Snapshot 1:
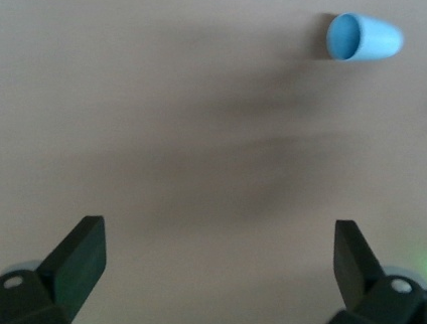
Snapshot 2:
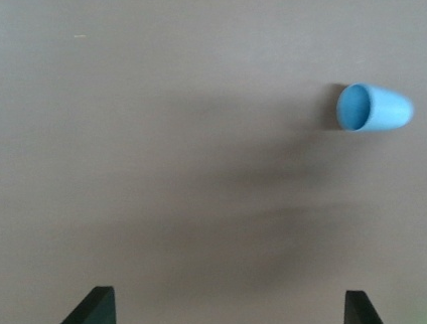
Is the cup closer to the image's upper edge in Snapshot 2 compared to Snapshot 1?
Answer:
no
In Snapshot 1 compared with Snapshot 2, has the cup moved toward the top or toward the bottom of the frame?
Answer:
toward the top
